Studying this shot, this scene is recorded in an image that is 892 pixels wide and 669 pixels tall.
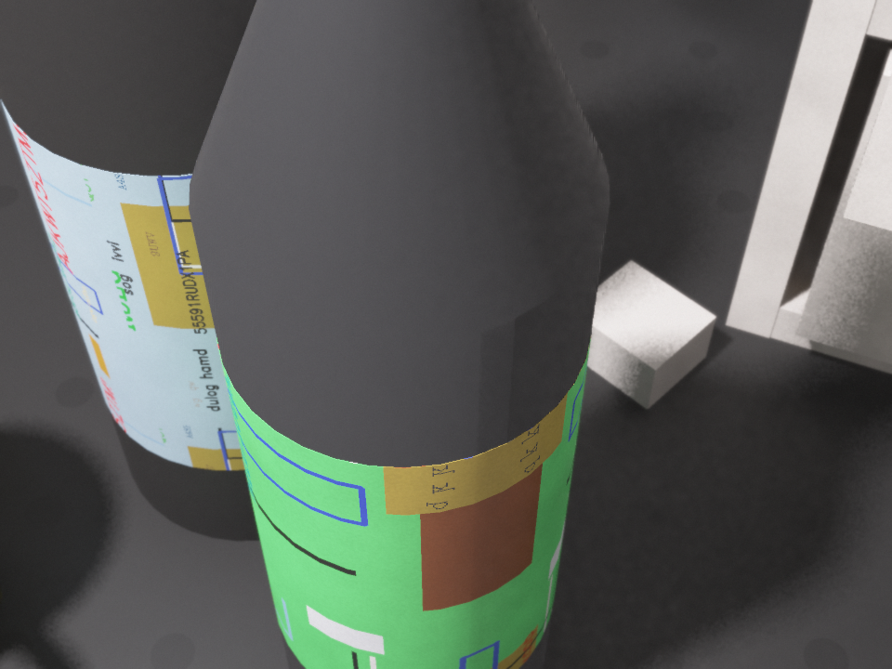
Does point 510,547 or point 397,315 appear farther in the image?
point 510,547

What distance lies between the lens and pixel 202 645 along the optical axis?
36.7 centimetres

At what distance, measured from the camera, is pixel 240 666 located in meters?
0.363

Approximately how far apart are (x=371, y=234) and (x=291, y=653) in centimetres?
17.0

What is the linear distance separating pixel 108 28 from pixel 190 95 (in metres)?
0.022

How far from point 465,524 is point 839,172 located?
29.0 cm

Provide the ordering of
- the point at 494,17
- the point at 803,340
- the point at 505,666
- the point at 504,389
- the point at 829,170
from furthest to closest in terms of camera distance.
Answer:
the point at 829,170
the point at 803,340
the point at 505,666
the point at 504,389
the point at 494,17

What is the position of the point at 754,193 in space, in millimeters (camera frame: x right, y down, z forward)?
(122, -56, 491)

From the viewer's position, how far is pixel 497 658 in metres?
0.304

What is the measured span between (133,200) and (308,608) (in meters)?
0.101

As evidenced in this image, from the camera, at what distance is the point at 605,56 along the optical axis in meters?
0.547

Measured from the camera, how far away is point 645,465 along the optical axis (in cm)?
40.9

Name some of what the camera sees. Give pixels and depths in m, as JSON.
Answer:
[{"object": "block", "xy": [646, 334], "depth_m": 0.416}]

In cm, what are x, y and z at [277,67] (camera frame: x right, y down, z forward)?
(-2.6, -4.0, 18.8)

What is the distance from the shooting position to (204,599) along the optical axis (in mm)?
377

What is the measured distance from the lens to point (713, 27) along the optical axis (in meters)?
0.561

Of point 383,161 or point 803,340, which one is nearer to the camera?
point 383,161

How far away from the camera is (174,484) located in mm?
372
